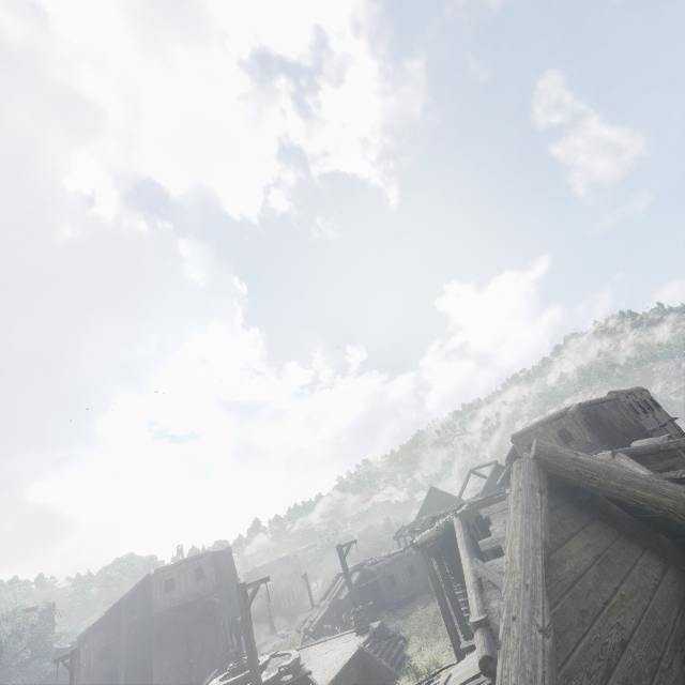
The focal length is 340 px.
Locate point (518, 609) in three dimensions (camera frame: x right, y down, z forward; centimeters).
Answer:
(165, 250, 320)

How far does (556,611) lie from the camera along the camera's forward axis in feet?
11.8

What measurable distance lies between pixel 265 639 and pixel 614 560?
5115 cm

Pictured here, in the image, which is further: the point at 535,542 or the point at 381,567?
the point at 381,567

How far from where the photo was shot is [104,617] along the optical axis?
2955 centimetres

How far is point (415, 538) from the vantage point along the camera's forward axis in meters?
17.0

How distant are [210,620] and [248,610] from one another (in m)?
22.3

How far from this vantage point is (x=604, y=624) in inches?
153

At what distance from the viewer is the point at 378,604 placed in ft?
104

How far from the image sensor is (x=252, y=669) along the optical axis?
12.9 metres

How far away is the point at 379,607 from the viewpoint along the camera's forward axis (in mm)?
31859

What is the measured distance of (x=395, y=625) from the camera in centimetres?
2548

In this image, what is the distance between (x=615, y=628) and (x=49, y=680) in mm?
48952

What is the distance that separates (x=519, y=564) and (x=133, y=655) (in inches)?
1583

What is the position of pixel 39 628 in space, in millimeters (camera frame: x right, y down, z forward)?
(-26993, 25470, 30469)

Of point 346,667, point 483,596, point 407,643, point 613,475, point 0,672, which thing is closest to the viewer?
point 613,475

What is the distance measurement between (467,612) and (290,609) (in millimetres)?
63903

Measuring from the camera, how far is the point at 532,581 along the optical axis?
3375 millimetres

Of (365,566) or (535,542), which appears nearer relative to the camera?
(535,542)

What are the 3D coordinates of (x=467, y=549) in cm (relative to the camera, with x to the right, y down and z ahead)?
(483, 803, 1327)

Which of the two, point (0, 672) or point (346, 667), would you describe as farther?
point (0, 672)

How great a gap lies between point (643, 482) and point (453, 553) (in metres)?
17.9

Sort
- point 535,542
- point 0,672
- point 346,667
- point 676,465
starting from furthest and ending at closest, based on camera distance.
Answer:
point 0,672 → point 346,667 → point 676,465 → point 535,542
